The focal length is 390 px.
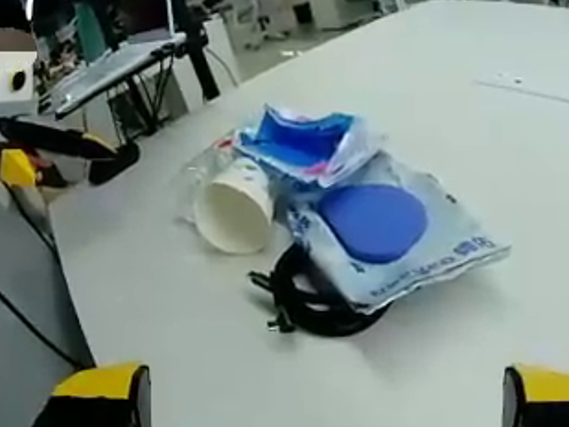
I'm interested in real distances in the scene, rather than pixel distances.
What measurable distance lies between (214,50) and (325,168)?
1.95 metres

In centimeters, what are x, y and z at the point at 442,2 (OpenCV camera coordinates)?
(46.8, -63.6, 97.5)

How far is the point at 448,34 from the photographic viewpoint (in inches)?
27.33

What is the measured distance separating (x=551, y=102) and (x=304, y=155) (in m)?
0.33

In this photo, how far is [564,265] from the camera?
0.22 meters

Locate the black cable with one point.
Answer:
[308,291]

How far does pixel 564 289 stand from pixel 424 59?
0.51 metres

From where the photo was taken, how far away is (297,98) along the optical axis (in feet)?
2.02

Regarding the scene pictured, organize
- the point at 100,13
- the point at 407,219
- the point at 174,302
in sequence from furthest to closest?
the point at 100,13
the point at 174,302
the point at 407,219

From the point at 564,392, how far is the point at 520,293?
6.83 inches

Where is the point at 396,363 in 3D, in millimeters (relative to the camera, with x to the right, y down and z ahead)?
(67, 93, 219)

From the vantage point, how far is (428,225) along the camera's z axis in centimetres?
27.3

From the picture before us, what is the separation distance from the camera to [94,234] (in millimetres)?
465

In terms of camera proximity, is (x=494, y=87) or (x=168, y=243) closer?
(x=168, y=243)

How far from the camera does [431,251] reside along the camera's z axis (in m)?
0.25

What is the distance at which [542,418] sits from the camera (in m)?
0.07

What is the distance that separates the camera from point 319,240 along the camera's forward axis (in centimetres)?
28.6

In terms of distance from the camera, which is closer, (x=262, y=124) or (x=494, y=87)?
(x=262, y=124)
